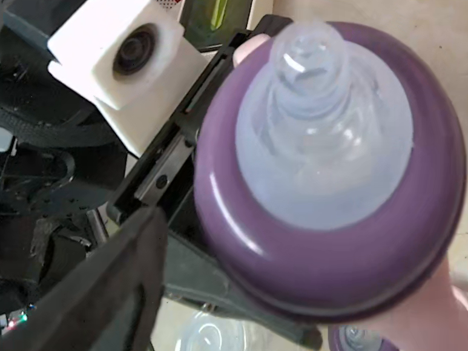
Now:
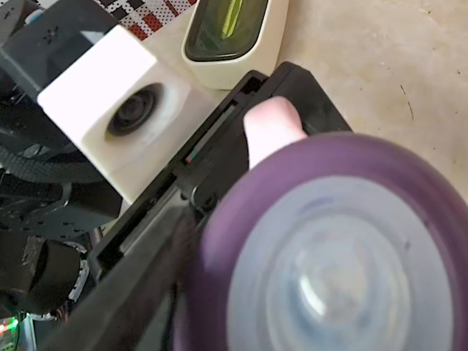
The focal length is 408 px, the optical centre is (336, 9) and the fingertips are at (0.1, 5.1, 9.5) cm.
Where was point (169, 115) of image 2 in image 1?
[167, 56]
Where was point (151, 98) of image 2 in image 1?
[148, 41]
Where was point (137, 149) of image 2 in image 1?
[141, 87]
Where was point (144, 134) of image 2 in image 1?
[146, 74]
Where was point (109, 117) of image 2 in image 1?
[113, 53]
